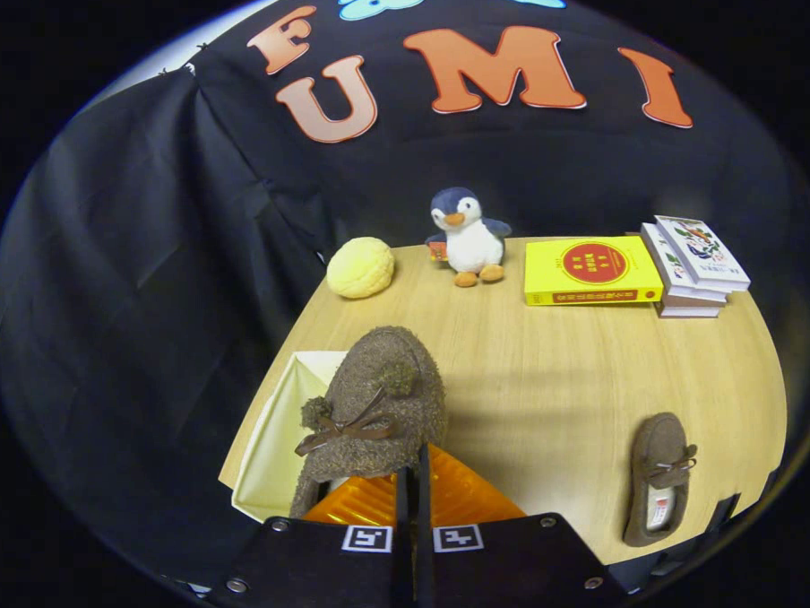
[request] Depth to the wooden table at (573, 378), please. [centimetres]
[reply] 41.0 cm, roughly.
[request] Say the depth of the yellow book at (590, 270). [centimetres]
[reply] Its depth is about 47.6 cm.
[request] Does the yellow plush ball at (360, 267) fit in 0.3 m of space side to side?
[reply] yes
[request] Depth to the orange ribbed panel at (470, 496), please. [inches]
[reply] The depth is 3.6 in.
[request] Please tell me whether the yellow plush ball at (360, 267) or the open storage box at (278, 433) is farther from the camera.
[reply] The yellow plush ball is further.
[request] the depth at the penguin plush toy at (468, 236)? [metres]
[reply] It's 0.569 m away.
